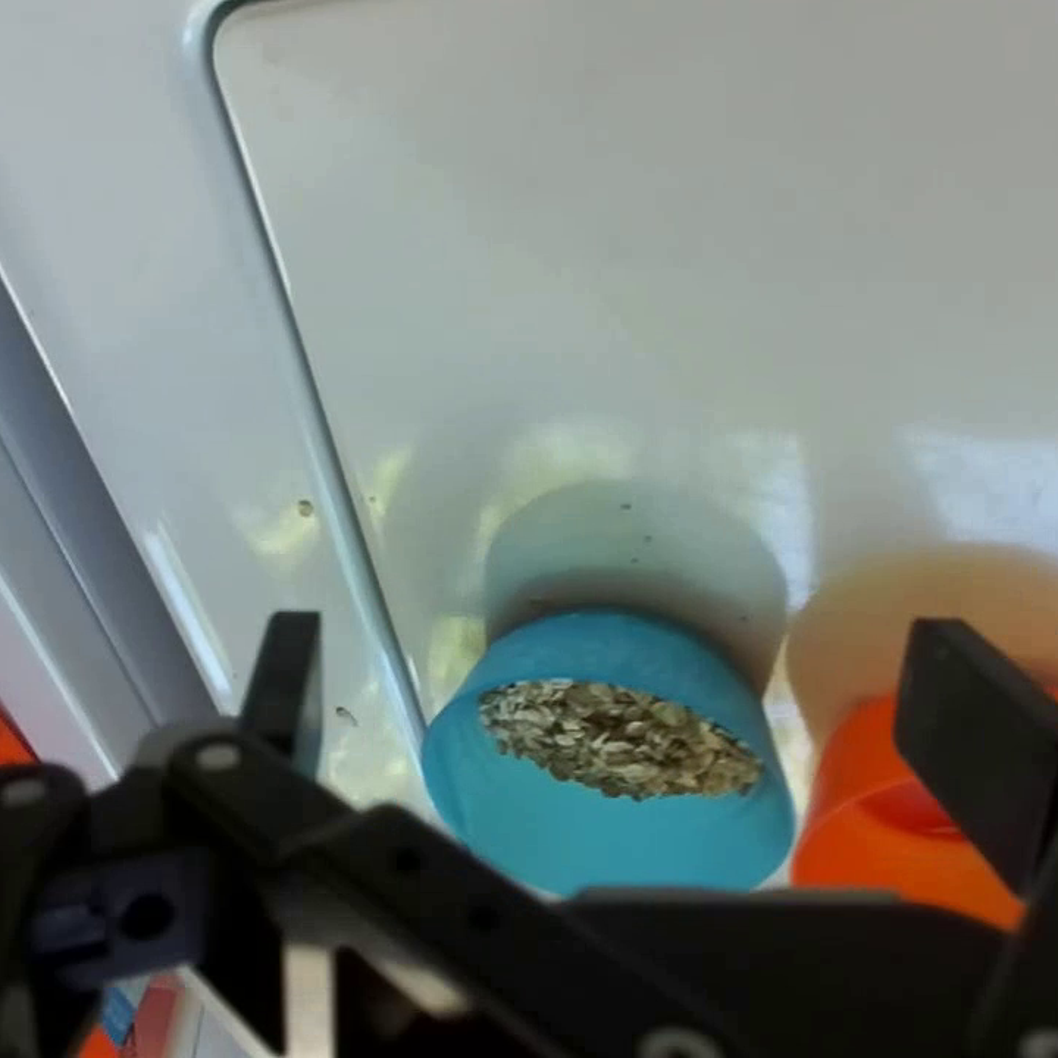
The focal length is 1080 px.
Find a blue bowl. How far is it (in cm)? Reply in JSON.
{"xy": [576, 839], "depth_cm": 40.0}
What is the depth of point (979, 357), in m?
0.272
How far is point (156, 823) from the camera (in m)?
0.112
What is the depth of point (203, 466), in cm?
36.2
